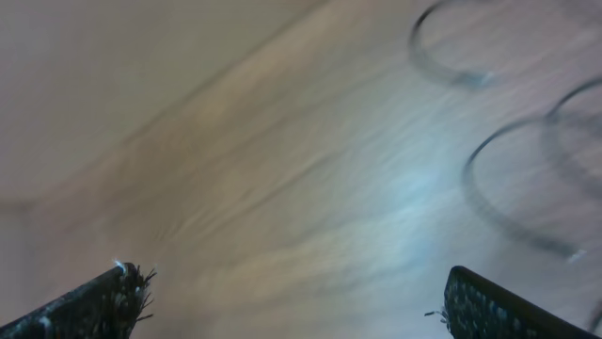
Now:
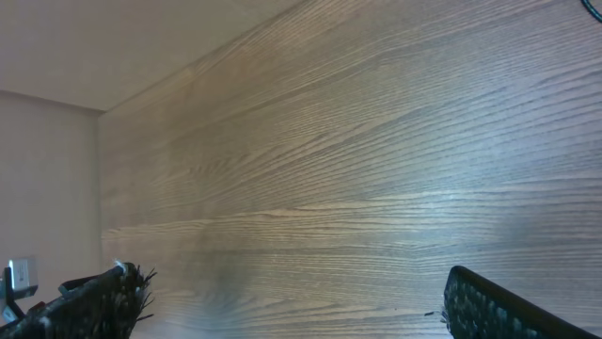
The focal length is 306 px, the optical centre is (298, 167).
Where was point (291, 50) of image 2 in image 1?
[210, 122]
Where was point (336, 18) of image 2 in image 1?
[244, 91]
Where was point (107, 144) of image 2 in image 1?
[39, 235]
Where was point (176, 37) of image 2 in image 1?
[100, 123]
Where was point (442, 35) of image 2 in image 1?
[329, 97]
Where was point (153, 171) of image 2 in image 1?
[91, 256]
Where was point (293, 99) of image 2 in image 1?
[218, 165]
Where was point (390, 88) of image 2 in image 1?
[297, 146]
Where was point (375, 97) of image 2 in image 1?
[286, 155]
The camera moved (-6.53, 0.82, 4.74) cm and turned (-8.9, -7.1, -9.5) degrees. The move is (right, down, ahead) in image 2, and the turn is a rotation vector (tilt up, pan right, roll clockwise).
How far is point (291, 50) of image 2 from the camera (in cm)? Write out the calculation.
In image 1: (210, 122)
Lens distortion: small
Corrected for the turn = (210, 122) rotated by (8.9, 7.1, 9.5) degrees = (260, 63)
Disparity in x = 260 - 291 = -31 px
Pixels from centre = 260 - 298 = -38 px
Depth = (focal length * move right - pixels from centre * move ahead) / disparity = (306 * (-6.53) - (-38) * 4.74) / (-31) = (-1998.18 - (-180.12)) / (-31) = -1818.06 / (-31) = 58.6 cm
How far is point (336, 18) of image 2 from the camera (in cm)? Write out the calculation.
In image 1: (244, 91)
Lens distortion: small
Corrected for the turn = (244, 91) rotated by (8.9, 7.1, 9.5) degrees = (298, 34)
Disparity in x = 298 - 336 = -38 px
Pixels from centre = 298 - 298 = 0 px
Depth = (focal length * move right - pixels from centre * move ahead) / disparity = (306 * (-6.53) - 0 * 4.74) / (-38) = (-1998.18 - 0) / (-38) = -1998.18 / (-38) = 52.6 cm
